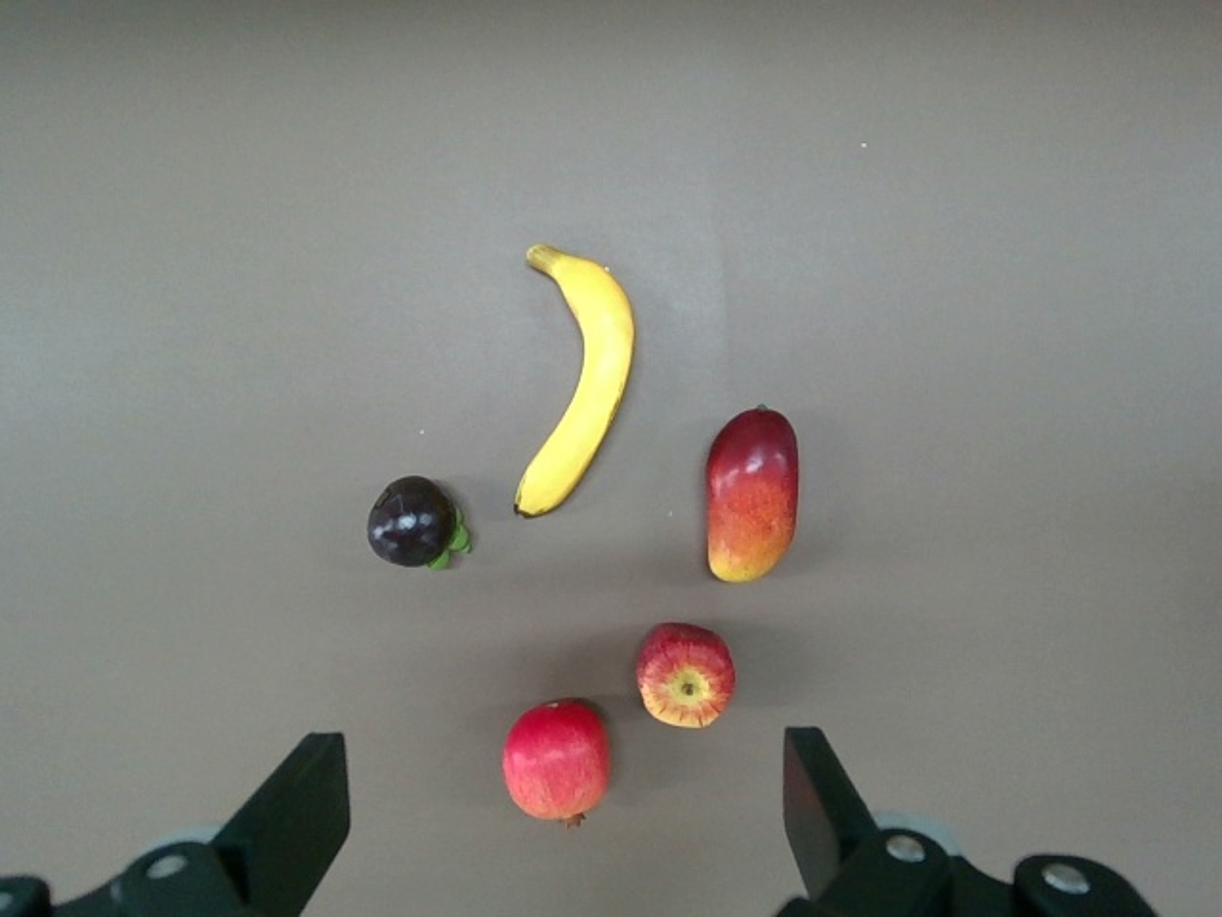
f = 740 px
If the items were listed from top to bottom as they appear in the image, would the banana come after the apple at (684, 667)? no
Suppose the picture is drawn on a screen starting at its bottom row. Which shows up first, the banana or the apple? the apple
